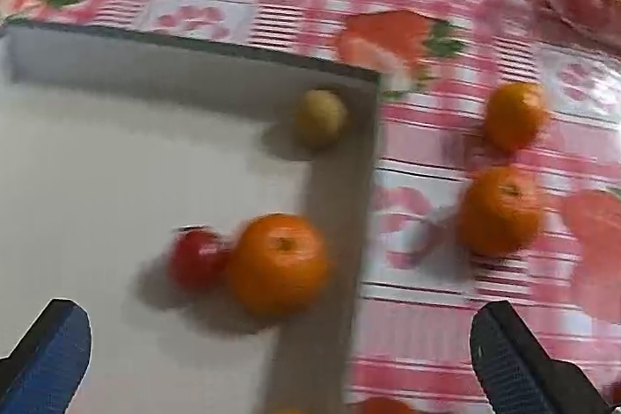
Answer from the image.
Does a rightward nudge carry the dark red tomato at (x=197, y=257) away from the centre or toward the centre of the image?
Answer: toward the centre
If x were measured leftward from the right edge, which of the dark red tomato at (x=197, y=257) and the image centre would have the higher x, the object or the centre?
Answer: the object
